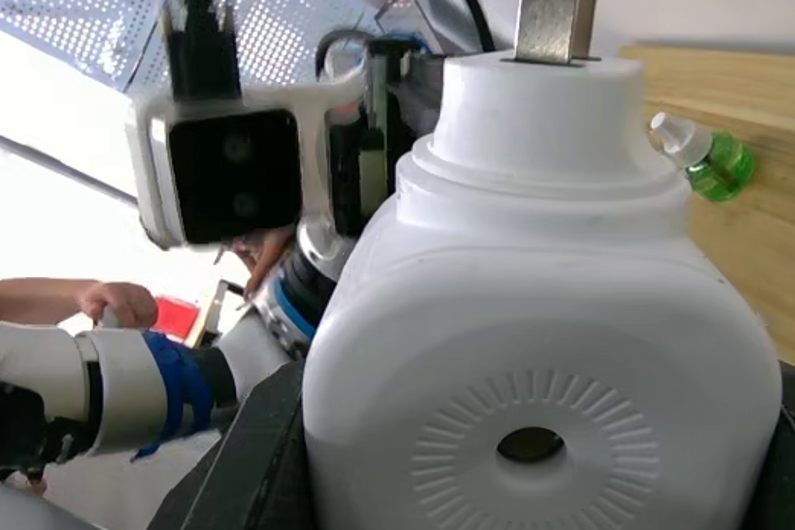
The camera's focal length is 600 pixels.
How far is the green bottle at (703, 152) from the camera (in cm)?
42.9
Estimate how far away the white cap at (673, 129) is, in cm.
43.1
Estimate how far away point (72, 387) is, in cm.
28.6
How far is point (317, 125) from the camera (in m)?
0.188
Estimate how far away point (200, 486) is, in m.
0.064
